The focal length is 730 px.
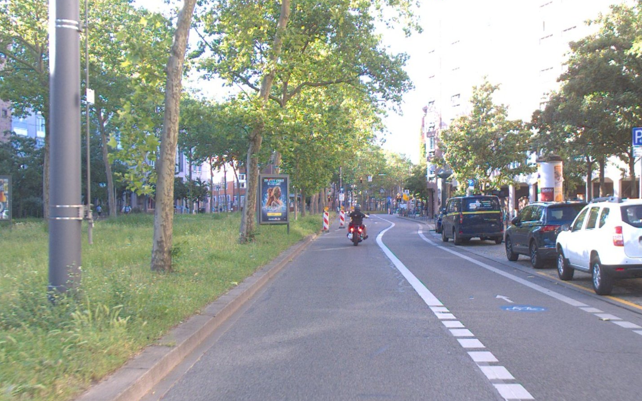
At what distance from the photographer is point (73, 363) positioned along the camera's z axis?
5.85m

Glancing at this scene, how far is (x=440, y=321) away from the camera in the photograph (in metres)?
9.52

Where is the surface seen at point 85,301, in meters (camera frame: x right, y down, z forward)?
(-2.59, 1.06, 8.14)

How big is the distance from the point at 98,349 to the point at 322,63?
30.0m

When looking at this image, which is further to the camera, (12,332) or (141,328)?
(141,328)

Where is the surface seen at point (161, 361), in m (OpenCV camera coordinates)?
(-1.43, 1.37, 6.56)

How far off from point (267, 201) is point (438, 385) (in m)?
23.8

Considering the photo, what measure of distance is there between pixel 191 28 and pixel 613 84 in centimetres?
1298

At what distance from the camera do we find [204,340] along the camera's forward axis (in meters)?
8.23

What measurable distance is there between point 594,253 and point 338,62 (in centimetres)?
1966

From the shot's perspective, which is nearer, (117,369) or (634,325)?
(117,369)

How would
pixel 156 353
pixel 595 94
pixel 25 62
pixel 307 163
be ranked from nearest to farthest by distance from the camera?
pixel 156 353
pixel 595 94
pixel 25 62
pixel 307 163

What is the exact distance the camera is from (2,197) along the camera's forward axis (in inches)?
1315

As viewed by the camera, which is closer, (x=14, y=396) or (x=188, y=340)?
(x=14, y=396)

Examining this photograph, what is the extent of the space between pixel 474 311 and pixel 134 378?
5.94 meters

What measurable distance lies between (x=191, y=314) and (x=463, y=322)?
351cm

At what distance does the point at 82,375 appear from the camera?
18.5 ft

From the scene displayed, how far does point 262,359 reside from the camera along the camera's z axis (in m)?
7.21

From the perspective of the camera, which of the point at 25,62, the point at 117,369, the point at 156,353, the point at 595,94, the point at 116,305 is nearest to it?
the point at 117,369

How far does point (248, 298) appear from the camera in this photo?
11.8 m

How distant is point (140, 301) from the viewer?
8207 mm

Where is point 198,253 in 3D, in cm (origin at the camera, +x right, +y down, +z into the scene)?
(-289, 121, 1734)

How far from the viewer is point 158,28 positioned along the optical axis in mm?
13455
